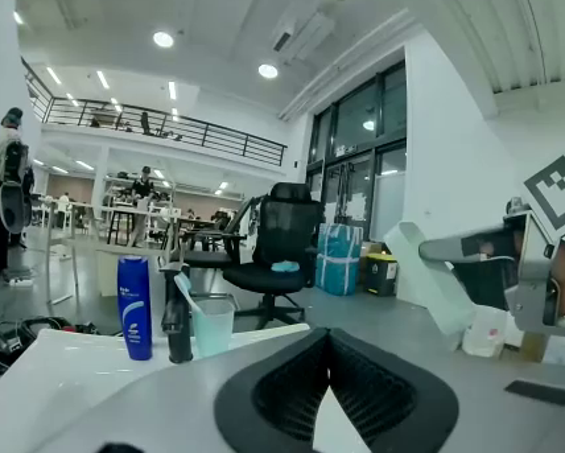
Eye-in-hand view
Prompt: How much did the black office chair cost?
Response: Can't tell from the photo

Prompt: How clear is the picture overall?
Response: It is bright enough to make things out, but rather soft, with wide-angle distortion and blurry background details.

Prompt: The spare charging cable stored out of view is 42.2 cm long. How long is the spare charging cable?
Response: 42.2 cm

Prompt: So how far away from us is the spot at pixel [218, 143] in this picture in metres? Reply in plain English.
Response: 5.39 m or so.

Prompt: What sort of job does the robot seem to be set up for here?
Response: Possibly handling or tidying toiletries

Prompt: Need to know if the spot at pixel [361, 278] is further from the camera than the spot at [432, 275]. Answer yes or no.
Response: yes

